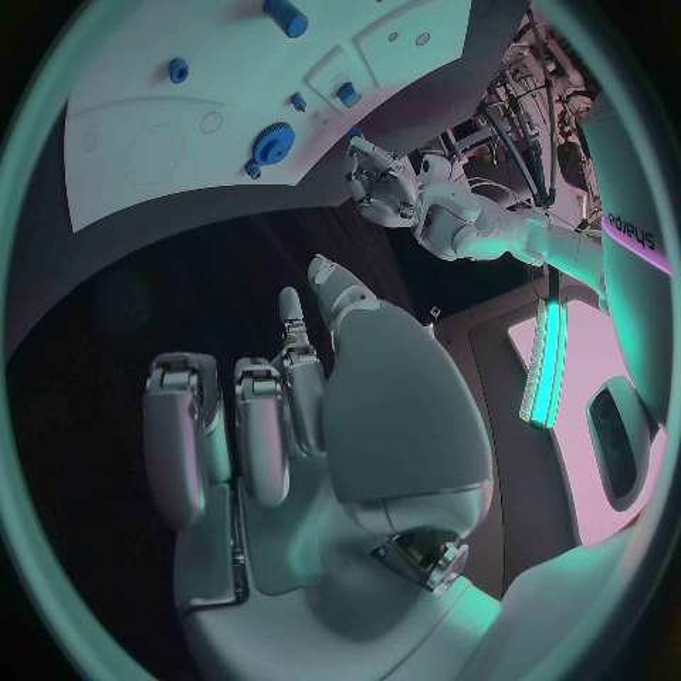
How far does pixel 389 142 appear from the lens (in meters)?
0.396

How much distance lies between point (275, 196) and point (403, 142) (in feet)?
1.329

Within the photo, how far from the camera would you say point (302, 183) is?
38.9cm

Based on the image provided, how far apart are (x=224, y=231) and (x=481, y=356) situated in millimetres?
2682

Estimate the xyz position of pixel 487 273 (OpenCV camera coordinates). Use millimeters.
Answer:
(2106, -745, 2098)

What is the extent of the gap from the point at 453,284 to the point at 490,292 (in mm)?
592

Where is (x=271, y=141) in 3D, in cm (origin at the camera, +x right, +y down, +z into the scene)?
(-8.3, -20.6, 18.7)

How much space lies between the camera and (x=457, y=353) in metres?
2.256

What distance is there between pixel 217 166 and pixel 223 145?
3.1 centimetres

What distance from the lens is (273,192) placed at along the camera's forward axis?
34.2 cm

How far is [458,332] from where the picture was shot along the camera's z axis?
7.849 ft

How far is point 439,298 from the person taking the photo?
2591 mm

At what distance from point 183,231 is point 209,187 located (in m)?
0.085

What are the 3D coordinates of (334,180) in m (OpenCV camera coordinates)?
(-0.004, -0.370, 0.481)

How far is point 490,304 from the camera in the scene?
219.9cm

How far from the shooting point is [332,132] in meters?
0.258

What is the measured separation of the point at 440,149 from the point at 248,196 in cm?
165.5

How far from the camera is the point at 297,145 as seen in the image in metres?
0.243
